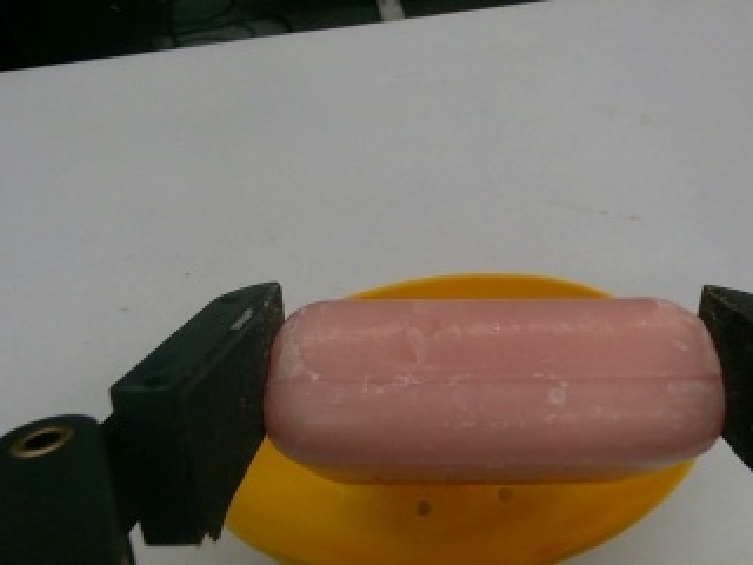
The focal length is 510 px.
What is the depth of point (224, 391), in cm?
7.2
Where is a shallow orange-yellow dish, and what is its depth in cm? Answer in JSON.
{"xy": [314, 521], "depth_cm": 14.7}
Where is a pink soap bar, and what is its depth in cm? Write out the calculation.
Position in the image: (429, 391)
Endpoints: (267, 390), (721, 390)
Size in the image = 721 - 267 = 454 px
Real size: about 7.2 cm
Distance from the camera = focal length * real size / size in the image = 510 * 7.2 / 454 = 8.1 cm
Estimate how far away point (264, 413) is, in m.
0.082
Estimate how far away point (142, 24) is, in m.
1.359
